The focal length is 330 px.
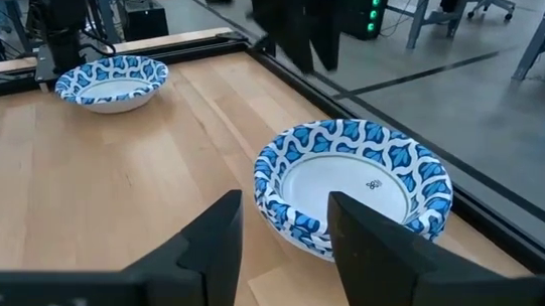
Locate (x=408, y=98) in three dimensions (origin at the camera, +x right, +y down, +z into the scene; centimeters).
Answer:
(96.9, -39.4, 240.0)

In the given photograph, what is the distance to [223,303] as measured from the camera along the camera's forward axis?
0.263 feet

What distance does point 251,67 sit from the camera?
2.243ft

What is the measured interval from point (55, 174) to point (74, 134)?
95 mm

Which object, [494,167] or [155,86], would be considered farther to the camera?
[494,167]

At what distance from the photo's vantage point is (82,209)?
356mm

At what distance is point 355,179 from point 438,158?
167.1 cm

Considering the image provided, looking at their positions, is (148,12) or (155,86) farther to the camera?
(148,12)

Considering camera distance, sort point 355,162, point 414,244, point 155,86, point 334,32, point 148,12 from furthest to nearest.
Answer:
1. point 148,12
2. point 155,86
3. point 355,162
4. point 334,32
5. point 414,244

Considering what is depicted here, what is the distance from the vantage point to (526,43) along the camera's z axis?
331.1 centimetres

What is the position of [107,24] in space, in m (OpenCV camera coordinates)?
(-0.998, -0.776, 1.900)

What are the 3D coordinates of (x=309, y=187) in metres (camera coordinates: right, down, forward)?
(0.040, 0.038, 0.363)

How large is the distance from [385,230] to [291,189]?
277mm

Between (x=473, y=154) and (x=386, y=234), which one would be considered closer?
(x=386, y=234)

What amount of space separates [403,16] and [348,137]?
377.0cm

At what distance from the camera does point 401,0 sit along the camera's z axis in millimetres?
3521

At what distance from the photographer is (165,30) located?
7.189 ft

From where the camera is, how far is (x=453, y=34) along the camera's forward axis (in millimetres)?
3505

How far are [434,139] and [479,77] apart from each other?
3.757 ft

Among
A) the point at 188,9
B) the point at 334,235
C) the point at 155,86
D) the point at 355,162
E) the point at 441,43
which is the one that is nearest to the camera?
the point at 334,235

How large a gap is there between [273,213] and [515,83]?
305.6 cm

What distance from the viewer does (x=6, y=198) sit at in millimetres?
364

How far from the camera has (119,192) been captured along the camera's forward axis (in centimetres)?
38.0
